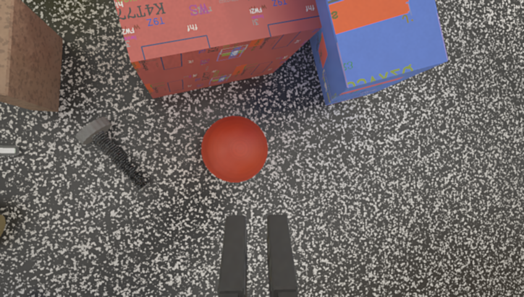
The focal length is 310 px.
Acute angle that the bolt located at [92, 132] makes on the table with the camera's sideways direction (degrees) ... 50
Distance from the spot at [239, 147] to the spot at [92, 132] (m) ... 0.081
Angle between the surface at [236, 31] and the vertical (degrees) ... 90
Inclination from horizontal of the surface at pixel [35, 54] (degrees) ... 90
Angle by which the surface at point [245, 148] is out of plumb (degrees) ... 82
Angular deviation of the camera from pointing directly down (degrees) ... 14
